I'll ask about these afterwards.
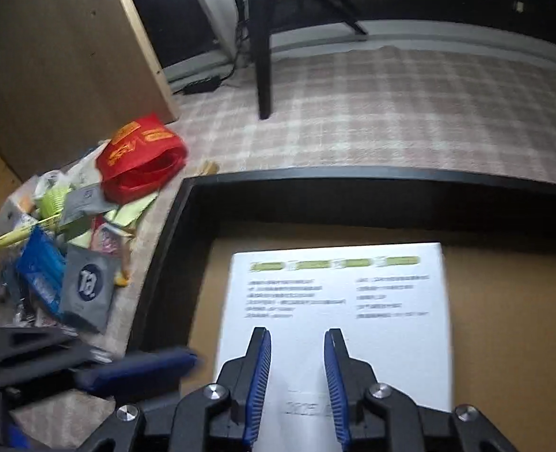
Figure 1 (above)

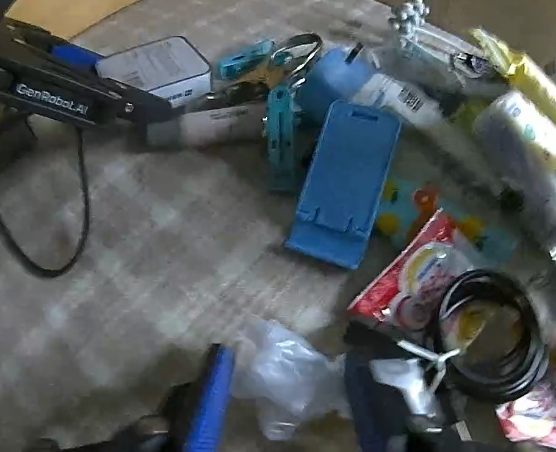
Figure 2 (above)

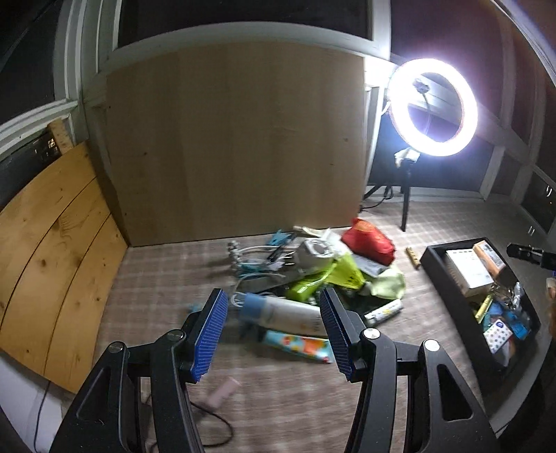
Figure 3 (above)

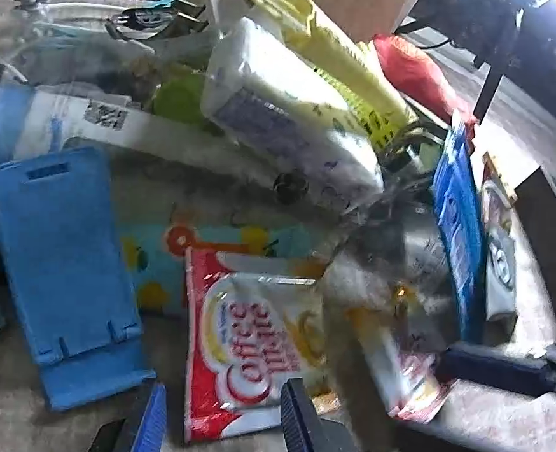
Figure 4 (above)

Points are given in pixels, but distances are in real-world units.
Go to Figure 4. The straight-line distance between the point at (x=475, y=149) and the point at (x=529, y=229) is 3.7 in.
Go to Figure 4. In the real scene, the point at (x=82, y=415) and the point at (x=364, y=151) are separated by 5.5 in, point to point.
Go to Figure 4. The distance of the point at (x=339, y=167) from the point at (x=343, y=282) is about 2.4 in.
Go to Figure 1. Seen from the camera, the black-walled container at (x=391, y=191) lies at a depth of 6.6 in.
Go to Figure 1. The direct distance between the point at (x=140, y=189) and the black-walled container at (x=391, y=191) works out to 9.4 in.
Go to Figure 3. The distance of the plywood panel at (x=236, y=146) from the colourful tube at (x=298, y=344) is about 14.0 in.
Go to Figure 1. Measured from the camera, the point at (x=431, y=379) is 4.1 in away.
